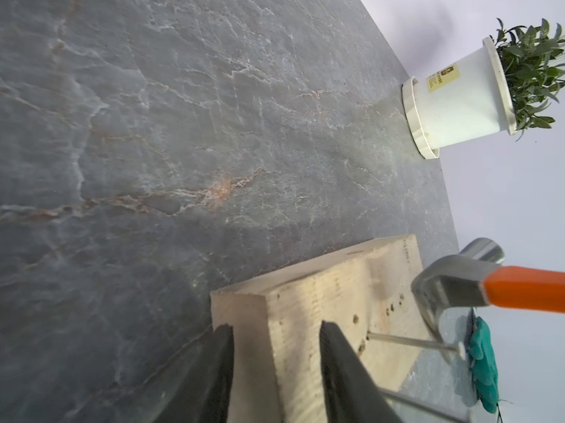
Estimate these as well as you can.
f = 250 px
[request] The pale wooden block at 349,287 — left of the gripper or not? (yes/no)
[reply] No.
[request] Find the distance between the pale wooden block at 349,287 and the camera. Roughly is fine.
[reply] 0.13 m.
